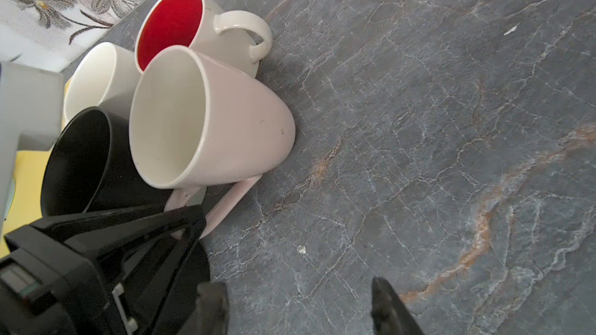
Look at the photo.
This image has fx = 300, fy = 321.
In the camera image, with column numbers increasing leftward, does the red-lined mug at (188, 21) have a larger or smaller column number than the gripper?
larger
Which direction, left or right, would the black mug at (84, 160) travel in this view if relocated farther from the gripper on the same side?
left
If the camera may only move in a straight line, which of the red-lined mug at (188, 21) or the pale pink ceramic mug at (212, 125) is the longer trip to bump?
the red-lined mug
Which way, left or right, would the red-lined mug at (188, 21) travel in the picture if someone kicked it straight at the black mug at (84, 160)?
left
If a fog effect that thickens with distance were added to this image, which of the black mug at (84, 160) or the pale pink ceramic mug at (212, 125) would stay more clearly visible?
the pale pink ceramic mug
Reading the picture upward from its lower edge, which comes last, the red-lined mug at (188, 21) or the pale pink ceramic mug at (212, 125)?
the red-lined mug
